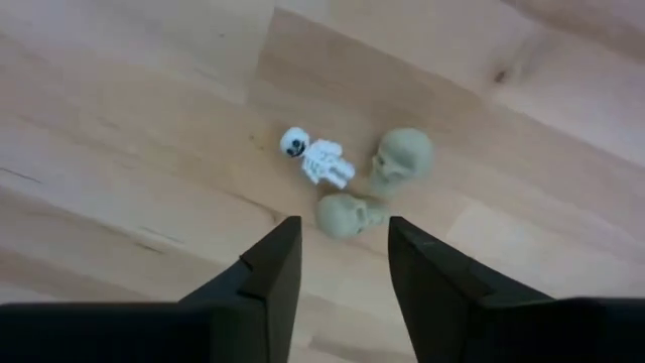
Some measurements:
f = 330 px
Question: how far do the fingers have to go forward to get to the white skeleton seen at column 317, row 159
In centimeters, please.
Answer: It's 4.0 centimeters.

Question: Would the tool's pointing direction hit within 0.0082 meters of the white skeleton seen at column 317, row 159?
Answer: No.

